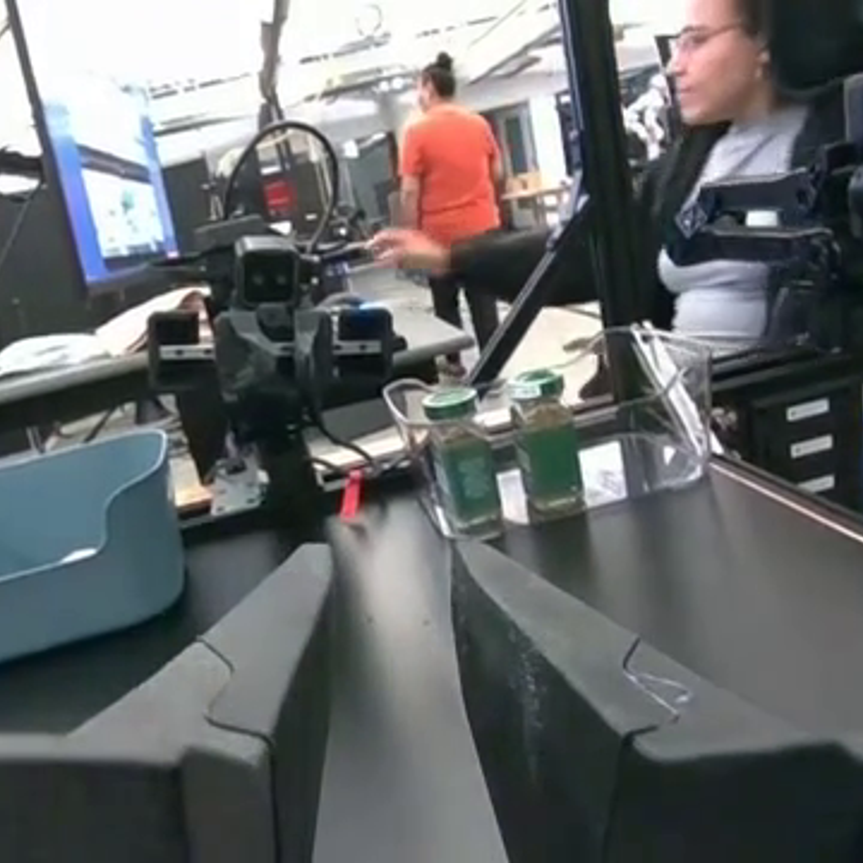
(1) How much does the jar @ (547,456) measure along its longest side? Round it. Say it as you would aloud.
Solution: twelve centimetres
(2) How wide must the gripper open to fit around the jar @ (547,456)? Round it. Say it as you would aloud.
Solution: five centimetres
